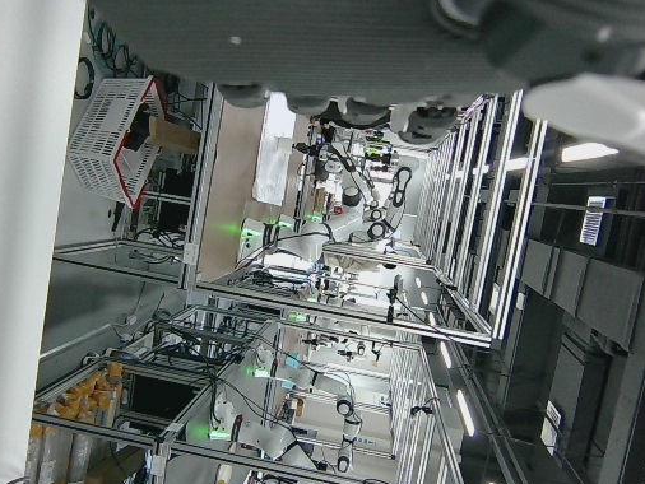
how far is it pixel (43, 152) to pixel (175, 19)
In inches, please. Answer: Approximately 39.7 in.
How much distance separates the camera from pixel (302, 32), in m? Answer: The depth is 0.097 m.
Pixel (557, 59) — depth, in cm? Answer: Roughly 9.0 cm.
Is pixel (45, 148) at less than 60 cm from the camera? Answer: Nope.
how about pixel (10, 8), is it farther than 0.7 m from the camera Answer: Yep.
